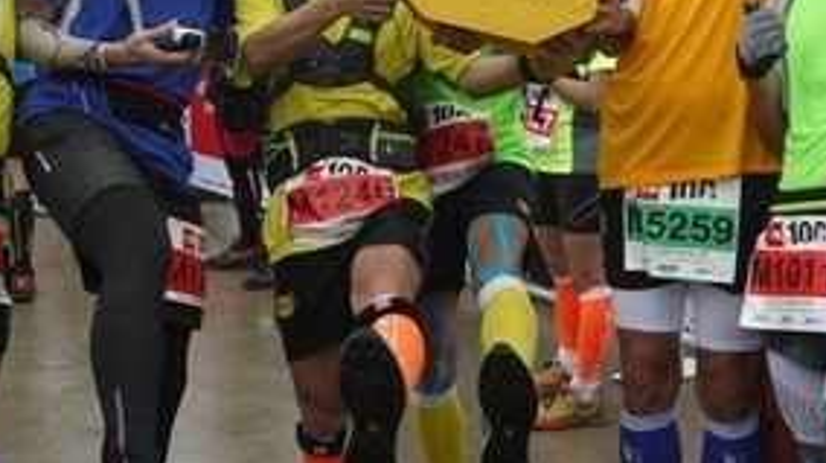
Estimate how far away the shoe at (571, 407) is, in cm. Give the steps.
Opposite edges: (535, 421), (607, 412)
True size across the view ≈ 21.9 cm
Size in the image = √((607 − 535)² + (421 − 412)²) = 73 px
Focal length ≈ 1510 px
Distance = focal length × true size ÷ size in the image = 1510 × 21.9 ÷ 73 = 453.0 cm
